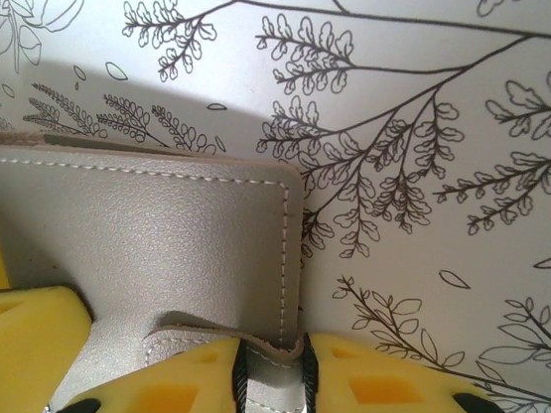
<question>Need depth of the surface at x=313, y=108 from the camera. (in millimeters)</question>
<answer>about 73 millimeters</answer>
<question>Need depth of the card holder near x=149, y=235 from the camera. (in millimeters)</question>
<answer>about 89 millimeters</answer>
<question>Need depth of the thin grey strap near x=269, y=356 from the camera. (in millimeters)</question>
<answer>about 93 millimeters</answer>
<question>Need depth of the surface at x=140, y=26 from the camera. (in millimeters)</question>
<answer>about 83 millimeters</answer>
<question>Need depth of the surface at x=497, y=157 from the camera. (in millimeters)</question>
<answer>about 62 millimeters</answer>
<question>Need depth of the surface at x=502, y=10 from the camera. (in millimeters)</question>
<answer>about 54 millimeters</answer>
